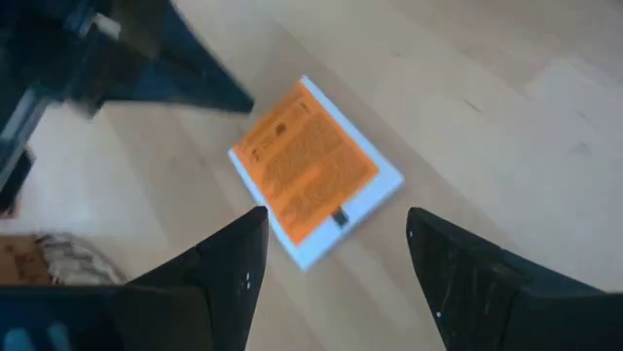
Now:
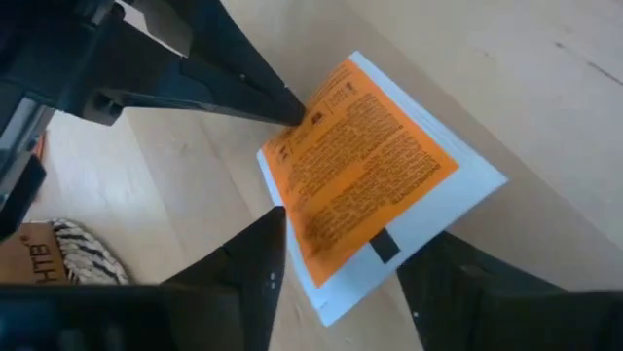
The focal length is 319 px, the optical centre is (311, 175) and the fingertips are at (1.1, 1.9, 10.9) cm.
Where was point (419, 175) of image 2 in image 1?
[357, 175]
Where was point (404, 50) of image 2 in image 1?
[339, 77]
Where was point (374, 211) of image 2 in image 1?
[332, 196]
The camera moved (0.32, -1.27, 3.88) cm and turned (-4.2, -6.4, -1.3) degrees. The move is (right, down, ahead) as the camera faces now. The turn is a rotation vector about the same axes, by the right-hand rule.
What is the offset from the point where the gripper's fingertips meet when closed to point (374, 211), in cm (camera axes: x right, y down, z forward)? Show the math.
Match in image 1: (332, 196)
Lens distortion: small
With the camera's turn undone = (332, 196) rotated by (4.2, 6.4, 1.3) degrees = (368, 174)
Disparity in y = 174 - 211 = -37 px
Pixels from centre = 174 - 175 = -1 px
Depth = (focal length · move down - pixels from centre · move ahead) / disparity = (319 · (-1.27) - (-1) · 3.88) / (-37) = (-405.13 - (-3.88)) / (-37) = -401.25 / (-37) = 10.8 cm
Right of the camera = (x - centre x) · depth / focal length = (374 - 311) · 10.8 / 319 = 2.1 cm
Down from the camera = (y - centre y) · depth / focal length = (211 - 175) · 10.8 / 319 = 1.2 cm
Offset = (right, down, depth) - fingertips = (2.1, 1.2, 10.8) - (1.1, 1.9, 10.9) = (1.0, -0.7, -0.1) cm
Between the fingers? yes
